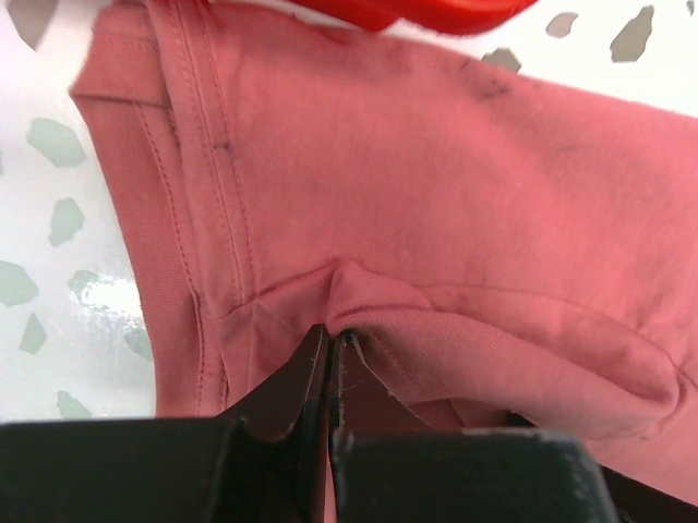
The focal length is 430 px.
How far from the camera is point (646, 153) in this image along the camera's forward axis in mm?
164

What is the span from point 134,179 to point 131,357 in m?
0.066

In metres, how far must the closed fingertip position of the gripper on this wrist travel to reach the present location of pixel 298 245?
0.034

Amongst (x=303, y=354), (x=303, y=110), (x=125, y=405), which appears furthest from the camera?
(x=125, y=405)

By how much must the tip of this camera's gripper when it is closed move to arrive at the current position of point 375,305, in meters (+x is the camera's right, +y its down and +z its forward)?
(0.015, -0.010, 0.001)

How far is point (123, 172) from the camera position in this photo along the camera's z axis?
0.450 ft

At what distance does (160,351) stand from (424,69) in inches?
5.29

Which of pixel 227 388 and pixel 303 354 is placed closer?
pixel 303 354

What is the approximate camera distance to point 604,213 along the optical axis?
17.3cm

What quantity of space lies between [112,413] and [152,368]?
0.91 inches

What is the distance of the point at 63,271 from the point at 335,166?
10.1cm

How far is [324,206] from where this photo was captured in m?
0.150

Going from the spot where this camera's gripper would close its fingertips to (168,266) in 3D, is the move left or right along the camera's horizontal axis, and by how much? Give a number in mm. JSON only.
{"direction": "left", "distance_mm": 56}

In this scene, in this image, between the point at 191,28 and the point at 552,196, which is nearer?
the point at 191,28

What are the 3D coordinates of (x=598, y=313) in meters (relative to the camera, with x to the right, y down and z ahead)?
(0.106, 0.021, 0.185)

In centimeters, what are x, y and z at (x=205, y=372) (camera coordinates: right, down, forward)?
(-5.6, 4.0, 15.7)

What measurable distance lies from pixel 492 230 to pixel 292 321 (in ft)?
0.276

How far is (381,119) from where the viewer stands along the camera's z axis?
0.145 metres

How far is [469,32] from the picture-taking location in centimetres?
8.6

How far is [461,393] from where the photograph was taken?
172 mm

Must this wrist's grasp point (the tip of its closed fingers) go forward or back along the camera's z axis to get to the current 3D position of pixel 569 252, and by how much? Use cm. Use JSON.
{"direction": "forward", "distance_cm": 2.8}

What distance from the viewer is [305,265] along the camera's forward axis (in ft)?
0.505

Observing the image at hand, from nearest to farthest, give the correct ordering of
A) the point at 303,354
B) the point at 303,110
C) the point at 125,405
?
1. the point at 303,354
2. the point at 303,110
3. the point at 125,405

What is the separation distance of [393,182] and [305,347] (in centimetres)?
6.8

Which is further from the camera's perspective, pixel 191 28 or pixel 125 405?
pixel 125 405

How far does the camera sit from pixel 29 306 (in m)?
0.145

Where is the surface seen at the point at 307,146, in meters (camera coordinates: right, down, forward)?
(-0.016, -0.039, 0.141)
